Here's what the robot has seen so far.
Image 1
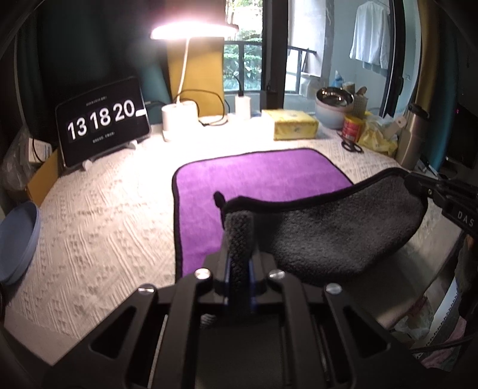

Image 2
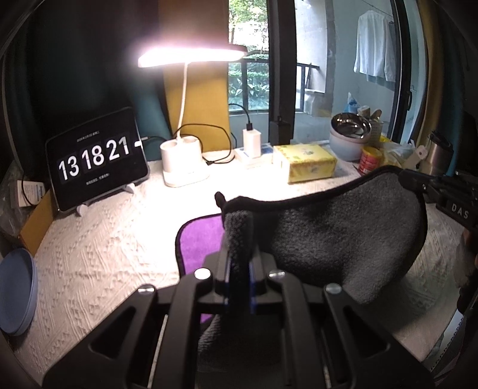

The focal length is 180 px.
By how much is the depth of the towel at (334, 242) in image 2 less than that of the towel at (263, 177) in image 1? 161 millimetres
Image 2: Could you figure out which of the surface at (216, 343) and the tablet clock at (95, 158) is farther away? the tablet clock at (95, 158)
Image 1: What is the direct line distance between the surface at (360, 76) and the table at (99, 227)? 2827 millimetres
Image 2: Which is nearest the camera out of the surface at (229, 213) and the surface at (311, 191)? the surface at (229, 213)
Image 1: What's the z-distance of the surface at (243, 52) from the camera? 1619 millimetres
